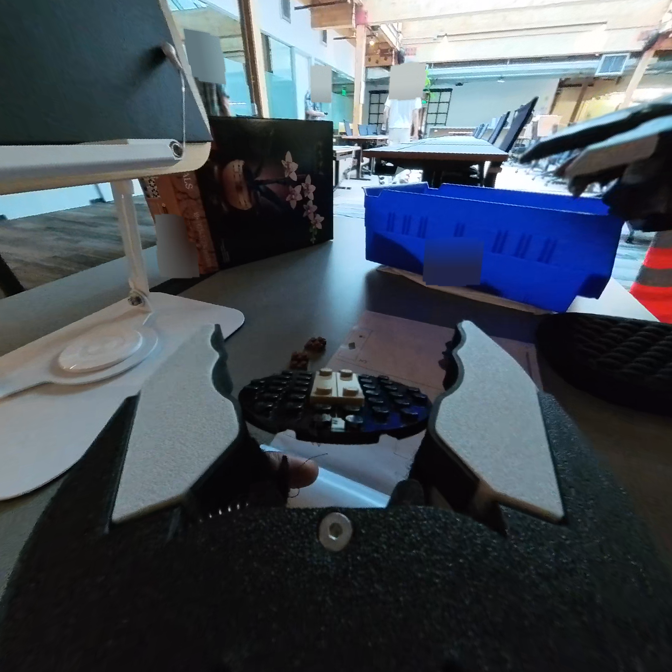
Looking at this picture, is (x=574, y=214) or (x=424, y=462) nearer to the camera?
(x=424, y=462)

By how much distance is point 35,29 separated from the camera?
16.5cm

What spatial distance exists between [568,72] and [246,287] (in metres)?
7.49

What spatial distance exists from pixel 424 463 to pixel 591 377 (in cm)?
23.4

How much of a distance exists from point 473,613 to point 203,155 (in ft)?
1.16

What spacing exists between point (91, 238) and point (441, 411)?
12.158 ft

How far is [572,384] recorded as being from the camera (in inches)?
9.30

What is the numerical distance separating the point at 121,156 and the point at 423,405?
0.25 metres

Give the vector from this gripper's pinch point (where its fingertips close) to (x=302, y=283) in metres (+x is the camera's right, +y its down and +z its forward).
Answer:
(-0.047, -0.065, 0.255)

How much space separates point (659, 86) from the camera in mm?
4645

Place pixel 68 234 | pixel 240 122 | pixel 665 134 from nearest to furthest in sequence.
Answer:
pixel 665 134
pixel 240 122
pixel 68 234

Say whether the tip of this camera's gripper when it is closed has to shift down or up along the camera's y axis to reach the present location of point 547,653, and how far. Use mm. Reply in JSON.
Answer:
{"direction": "down", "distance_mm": 51}

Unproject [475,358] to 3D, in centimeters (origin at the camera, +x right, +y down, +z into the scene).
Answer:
(4.8, 0.8, 9.6)

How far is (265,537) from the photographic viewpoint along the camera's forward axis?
49 mm

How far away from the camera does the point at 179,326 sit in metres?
0.30

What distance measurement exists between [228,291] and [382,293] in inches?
8.09

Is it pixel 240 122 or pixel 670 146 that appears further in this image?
pixel 240 122

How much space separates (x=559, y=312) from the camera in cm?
30.7

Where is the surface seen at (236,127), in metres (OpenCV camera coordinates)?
(-0.130, -0.271, 0.366)

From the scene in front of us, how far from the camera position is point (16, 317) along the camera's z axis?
319 millimetres

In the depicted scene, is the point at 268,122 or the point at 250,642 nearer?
the point at 250,642

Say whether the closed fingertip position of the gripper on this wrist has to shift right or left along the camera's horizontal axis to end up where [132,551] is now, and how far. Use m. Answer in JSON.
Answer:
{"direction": "left", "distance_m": 0.037}

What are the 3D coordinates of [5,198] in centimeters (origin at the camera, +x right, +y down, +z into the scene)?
(-373.7, -154.7, 318.4)

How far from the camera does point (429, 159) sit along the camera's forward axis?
4.901 feet

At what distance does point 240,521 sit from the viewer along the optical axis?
0.05 m

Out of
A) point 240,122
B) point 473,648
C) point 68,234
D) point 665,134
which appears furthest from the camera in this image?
point 68,234

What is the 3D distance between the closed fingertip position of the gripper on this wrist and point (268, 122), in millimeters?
389
